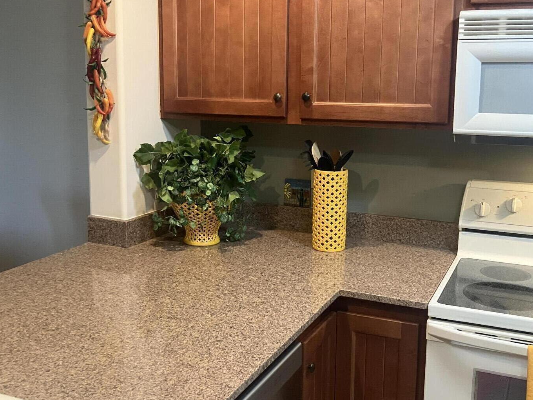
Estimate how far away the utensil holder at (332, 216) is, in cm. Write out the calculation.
Opposite edges: (329, 171), (329, 252)
True size ≈ 29.6 cm
Size in the image = 252 − 171 = 81 px
Focal length ≈ 630 px
Depth = focal length × true size / size in the image = 630 × 29.6 / 81 = 230.2 cm
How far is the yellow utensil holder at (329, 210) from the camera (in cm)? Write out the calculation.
Opposite edges: (329, 172), (329, 252)
True size ≈ 29.6 cm
Size in the image = 252 − 172 = 80 px
Depth = focal length × true size / size in the image = 630 × 29.6 / 80 = 233.1 cm
